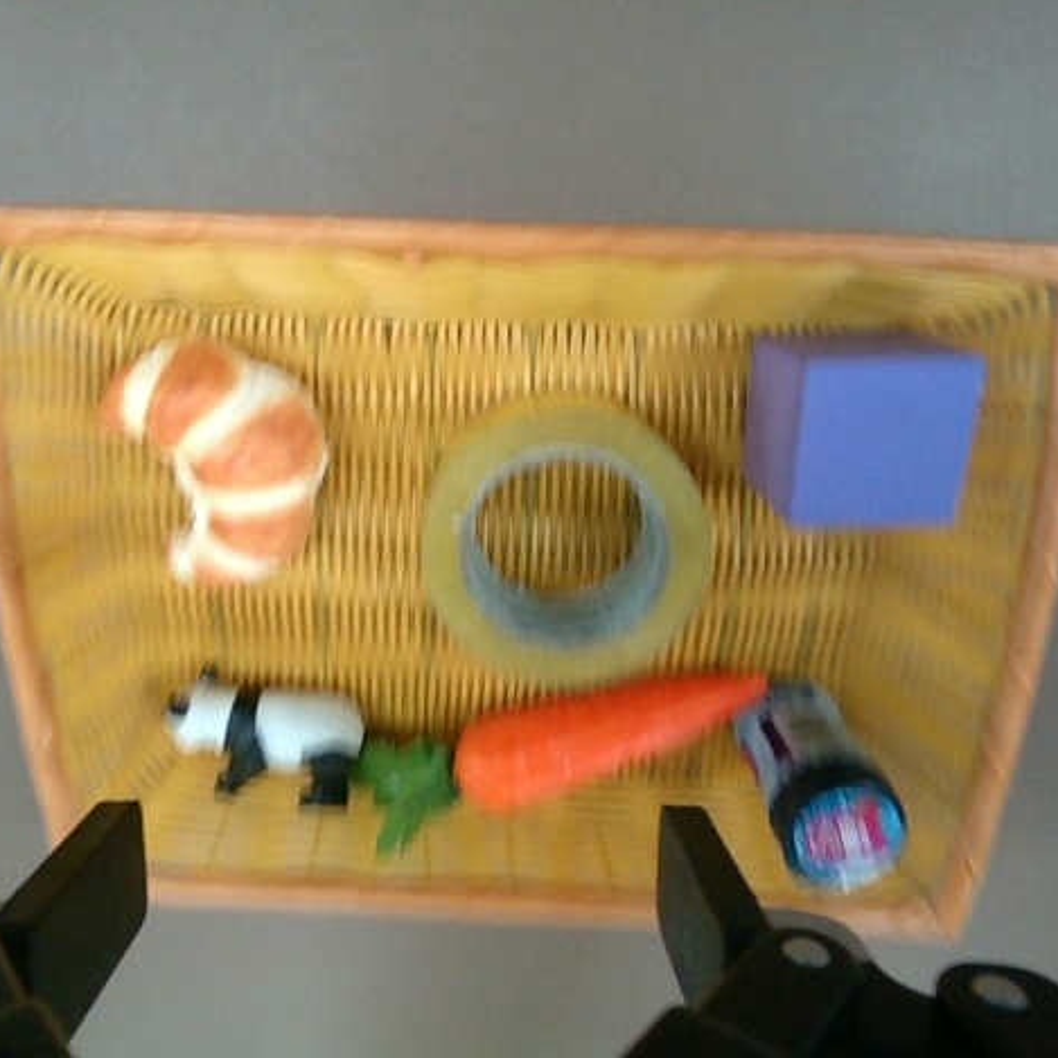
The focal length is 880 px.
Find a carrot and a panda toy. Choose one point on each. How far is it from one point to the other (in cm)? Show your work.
Carrot: at (522, 754), depth ≈ 38.4 cm
Panda toy: at (265, 729), depth ≈ 38.7 cm
Gap across the image ≈ 11.4 cm
Depth gap = 38.7 - 38.4 = 0.3 cm
Straight-line distance = sqrt(gap across the image^2 + depth gap^2) = sqrt(11.4^2 + 0.3^2) = 11.4 cm
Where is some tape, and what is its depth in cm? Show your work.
Location: (592, 635)
Edges: (566, 398), (566, 686)
Apparent span = 686 - 398 = 288 px
Physical span ≈ 11.8 cm
Distance = focal length * physical span / apparent span = 880 * 11.8 / 288 = 36.1 cm
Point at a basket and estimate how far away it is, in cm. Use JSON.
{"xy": [411, 325], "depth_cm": 35.9}
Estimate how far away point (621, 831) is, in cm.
40.2
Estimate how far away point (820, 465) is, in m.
0.308
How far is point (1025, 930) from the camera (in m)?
0.458
